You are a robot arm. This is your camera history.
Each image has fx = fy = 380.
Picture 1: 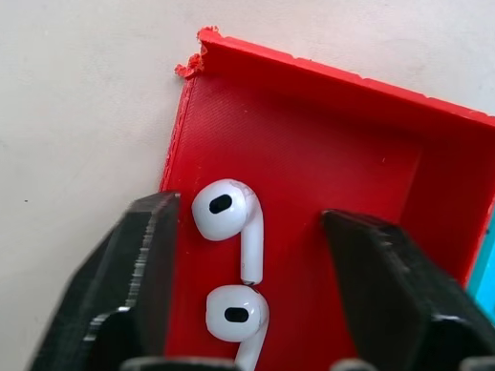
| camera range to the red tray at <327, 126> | 0.11 metres |
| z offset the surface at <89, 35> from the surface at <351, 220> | 0.02 metres |
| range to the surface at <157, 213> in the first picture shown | 0.08 metres |
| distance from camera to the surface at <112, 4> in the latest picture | 0.11 metres |
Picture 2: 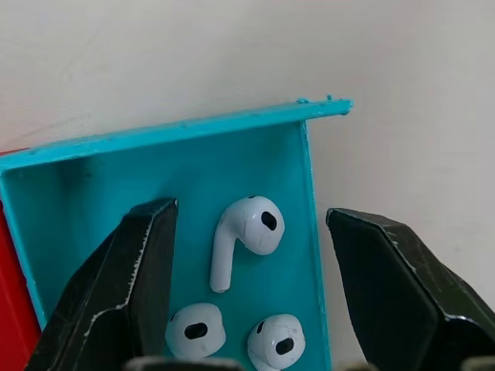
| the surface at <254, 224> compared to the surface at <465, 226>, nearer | The surface at <254, 224> |
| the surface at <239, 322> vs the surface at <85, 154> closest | The surface at <85, 154> |
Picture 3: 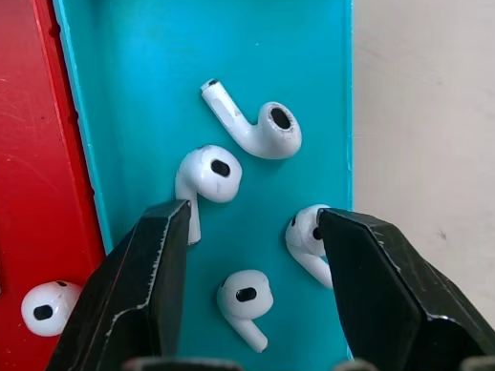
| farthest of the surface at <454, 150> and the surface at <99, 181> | The surface at <454, 150> |
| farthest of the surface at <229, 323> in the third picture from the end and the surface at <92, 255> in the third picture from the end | The surface at <229, 323> in the third picture from the end |
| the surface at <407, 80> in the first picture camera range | 0.12 metres |
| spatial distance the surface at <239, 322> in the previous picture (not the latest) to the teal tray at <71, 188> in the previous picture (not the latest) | 0.07 metres |
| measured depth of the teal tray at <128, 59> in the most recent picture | 0.10 metres |
